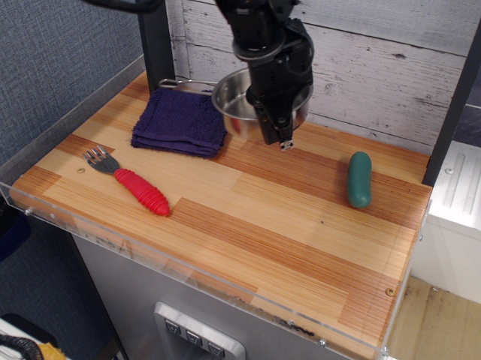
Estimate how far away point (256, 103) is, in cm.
40.2
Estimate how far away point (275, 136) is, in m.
0.415
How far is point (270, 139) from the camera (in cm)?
41.6
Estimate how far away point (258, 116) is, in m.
0.378
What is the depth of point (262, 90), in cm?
36.1
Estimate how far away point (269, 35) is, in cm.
32.0
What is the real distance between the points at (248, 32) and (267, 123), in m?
0.086
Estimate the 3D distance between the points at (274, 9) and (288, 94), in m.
0.078
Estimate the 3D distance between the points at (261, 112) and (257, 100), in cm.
2.3
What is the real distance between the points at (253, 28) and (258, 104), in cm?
9.5
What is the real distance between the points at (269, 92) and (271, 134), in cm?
5.5
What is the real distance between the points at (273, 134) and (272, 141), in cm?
0.9
